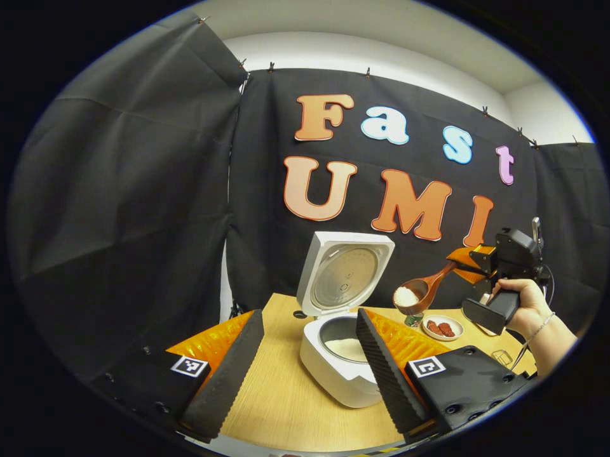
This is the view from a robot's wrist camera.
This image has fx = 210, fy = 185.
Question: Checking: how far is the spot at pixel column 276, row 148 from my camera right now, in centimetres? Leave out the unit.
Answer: 89

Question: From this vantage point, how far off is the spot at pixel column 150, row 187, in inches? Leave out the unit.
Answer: 18

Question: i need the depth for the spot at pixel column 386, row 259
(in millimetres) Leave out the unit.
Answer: 487

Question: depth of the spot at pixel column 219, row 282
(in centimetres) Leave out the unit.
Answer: 99

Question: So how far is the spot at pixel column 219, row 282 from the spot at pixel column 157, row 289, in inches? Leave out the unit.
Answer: 19

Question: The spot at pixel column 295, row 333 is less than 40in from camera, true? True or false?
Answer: True.

